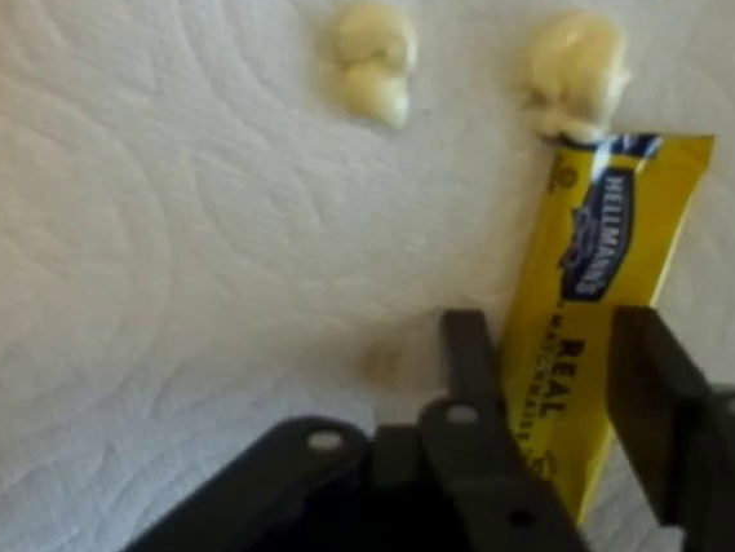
<question>What's the depth of the surface at [79, 61] in this frame?</question>
<answer>Around 0.130 m.</answer>
<question>What's the depth of the yellow sachet @ [609, 229] in this frame?</question>
<answer>Around 0.146 m.</answer>
<question>What's the depth of the folded white paper towel @ [137, 164] in this frame?</question>
<answer>Around 0.140 m.</answer>
<question>What's the depth of the smaller blob @ [372, 54] in this frame?</question>
<answer>Around 0.129 m.</answer>
<question>What's the depth of the pale blob @ [576, 69] in this frame?</question>
<answer>Around 0.131 m.</answer>
<question>What's the depth of the surface at [146, 323] in this frame?</question>
<answer>Around 0.154 m.</answer>
<question>Tell me the distance from the viewpoint to the surface at [638, 341].</question>
<answer>Estimated at 0.152 m.</answer>
<question>distance from camera to the surface at [585, 133]?</question>
<answer>Looks like 0.138 m.</answer>
